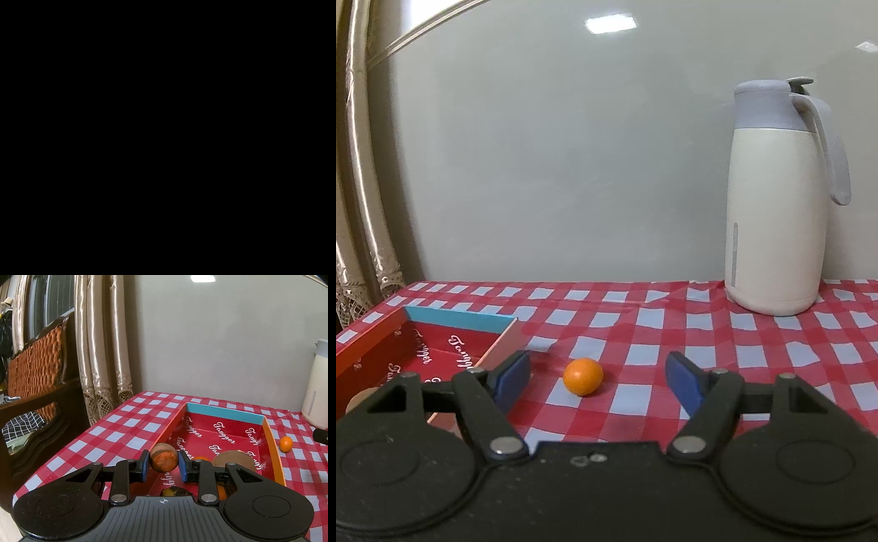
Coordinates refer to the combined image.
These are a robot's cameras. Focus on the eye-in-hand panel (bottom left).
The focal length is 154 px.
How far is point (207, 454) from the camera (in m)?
0.251
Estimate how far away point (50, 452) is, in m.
0.493
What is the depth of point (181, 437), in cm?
29.7
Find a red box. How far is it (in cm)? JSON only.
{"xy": [268, 440], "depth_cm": 20.8}
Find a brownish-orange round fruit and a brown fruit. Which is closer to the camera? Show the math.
Brownish-orange round fruit: at (163, 457), depth ≈ 13.4 cm
Brown fruit: at (231, 457), depth ≈ 16.2 cm
Compare the depths: 13.4 < 16.2
Closer: brownish-orange round fruit
